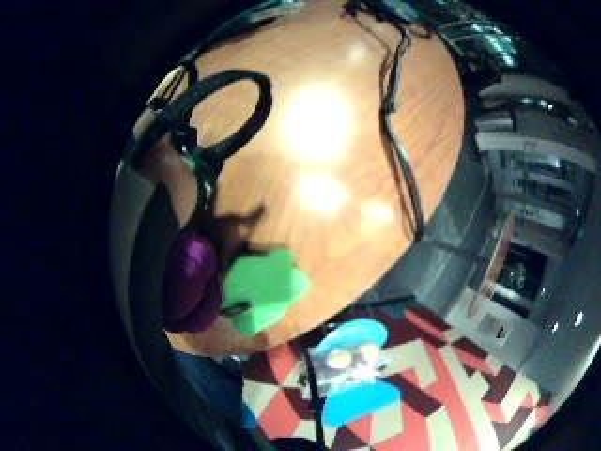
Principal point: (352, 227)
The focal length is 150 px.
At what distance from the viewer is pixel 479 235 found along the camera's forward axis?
238.4cm

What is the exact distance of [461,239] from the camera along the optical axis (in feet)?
7.04

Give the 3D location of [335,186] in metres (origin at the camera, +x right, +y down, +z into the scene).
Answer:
(-0.012, -0.029, 0.106)

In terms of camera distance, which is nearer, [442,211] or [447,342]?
[447,342]

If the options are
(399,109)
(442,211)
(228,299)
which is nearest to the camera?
(228,299)

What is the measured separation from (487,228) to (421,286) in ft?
6.99

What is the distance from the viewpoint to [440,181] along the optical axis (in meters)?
0.15

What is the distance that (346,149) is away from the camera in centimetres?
10.2

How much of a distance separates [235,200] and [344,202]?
0.253ft

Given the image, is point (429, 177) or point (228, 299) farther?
point (429, 177)

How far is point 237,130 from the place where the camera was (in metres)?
0.07

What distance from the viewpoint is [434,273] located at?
83.74 inches

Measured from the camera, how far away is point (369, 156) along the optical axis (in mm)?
111

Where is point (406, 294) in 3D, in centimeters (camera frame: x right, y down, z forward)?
(77.8, 95.3, 198.9)

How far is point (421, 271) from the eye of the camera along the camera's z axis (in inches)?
79.05

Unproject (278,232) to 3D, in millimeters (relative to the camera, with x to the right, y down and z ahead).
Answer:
(-50, 3, 97)

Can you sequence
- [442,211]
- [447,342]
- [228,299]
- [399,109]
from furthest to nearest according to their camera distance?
[442,211] → [447,342] → [399,109] → [228,299]

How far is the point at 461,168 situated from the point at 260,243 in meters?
2.66

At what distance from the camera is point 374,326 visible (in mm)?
698

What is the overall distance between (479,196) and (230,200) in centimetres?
334.1

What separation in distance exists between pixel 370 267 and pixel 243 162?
5.27 inches

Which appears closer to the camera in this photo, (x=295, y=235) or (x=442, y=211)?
(x=295, y=235)
